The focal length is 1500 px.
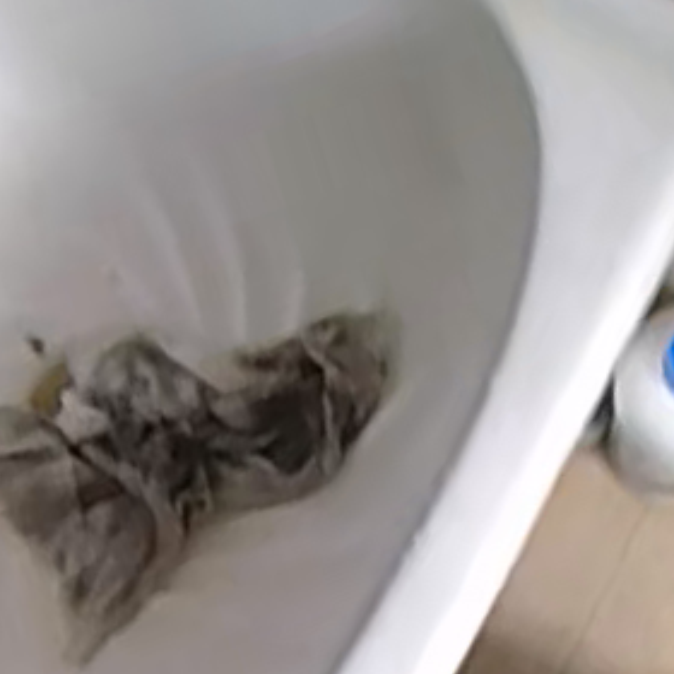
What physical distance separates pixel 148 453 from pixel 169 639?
0.084 m

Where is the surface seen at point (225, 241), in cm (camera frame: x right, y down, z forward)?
(-5.6, -4.8, 75.9)

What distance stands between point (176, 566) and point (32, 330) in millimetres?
139

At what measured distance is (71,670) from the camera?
692 millimetres

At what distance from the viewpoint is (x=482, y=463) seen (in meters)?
0.441

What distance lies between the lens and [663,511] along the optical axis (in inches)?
37.55

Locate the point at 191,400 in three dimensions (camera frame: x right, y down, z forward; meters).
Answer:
(-0.068, 0.029, 0.720)

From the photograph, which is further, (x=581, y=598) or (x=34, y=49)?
(x=581, y=598)

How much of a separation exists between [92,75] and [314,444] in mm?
204

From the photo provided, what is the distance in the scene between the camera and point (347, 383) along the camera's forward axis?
0.700 metres

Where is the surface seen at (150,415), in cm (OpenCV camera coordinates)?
(-8.7, 3.6, 72.1)

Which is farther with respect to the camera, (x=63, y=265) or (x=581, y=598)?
(x=581, y=598)

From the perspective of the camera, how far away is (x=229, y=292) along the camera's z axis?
76.2 cm

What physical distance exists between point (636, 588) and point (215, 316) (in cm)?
35.8

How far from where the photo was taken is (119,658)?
2.267ft

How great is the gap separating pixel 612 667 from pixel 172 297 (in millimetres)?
383

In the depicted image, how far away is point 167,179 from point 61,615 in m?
0.212

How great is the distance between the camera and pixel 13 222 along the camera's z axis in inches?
29.23

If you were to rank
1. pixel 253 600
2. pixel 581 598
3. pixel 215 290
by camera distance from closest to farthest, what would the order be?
1. pixel 253 600
2. pixel 215 290
3. pixel 581 598

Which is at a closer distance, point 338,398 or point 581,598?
point 338,398

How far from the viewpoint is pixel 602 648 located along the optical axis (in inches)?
37.39

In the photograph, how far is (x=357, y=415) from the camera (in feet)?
2.287

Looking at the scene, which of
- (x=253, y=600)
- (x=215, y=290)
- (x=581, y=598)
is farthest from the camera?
(x=581, y=598)
